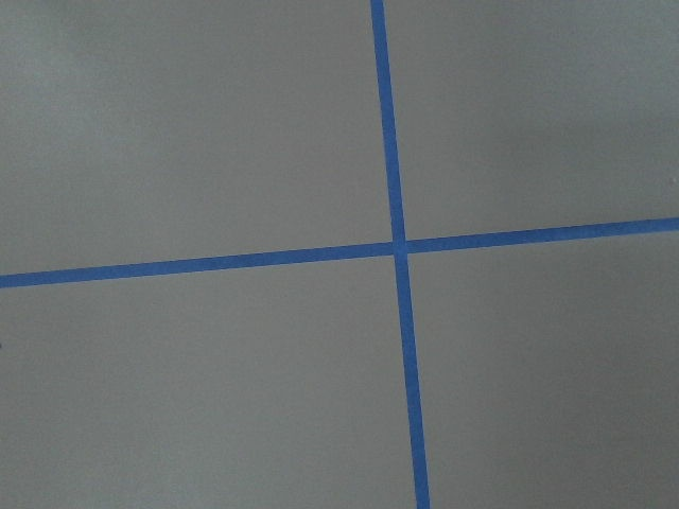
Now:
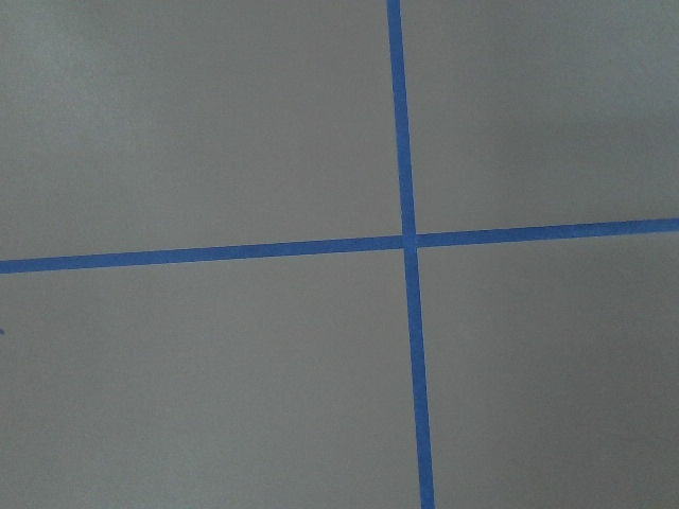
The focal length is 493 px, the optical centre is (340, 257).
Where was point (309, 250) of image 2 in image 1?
[301, 259]
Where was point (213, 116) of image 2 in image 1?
[203, 128]
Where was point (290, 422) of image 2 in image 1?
[286, 428]
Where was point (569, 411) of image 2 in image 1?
[560, 411]
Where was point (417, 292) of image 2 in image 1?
[408, 297]
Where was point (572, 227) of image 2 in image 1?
[559, 230]
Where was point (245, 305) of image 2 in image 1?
[239, 314]
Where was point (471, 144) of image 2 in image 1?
[458, 150]
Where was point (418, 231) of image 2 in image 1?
[408, 237]
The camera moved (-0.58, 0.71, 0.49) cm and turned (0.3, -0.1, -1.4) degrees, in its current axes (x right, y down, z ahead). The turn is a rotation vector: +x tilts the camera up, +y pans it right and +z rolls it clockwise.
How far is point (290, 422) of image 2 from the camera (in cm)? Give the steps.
In image 1: (286, 428)
Lens distortion: small
Corrected for the turn = (286, 428) rotated by (-0.3, 0.1, 1.4) degrees = (283, 429)
Shift in x = 283 - 290 = -7 px, too small to triangulate
Depth by eye ~ 35.8 cm
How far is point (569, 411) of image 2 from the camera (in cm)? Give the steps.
In image 1: (560, 411)
Lens distortion: small
Corrected for the turn = (560, 411) rotated by (-0.3, 0.1, 1.4) degrees = (558, 419)
Shift in x = 558 - 569 = -11 px
Pixels from centre = 558 - 340 = 218 px
Depth = (focal length * move right - pixels from centre * move ahead) / shift = (493 * (-0.58) - 218 * 0.49) / (-11) = (-285.94 - 106.82) / (-11) = -392.76 / (-11) = 35.7 cm
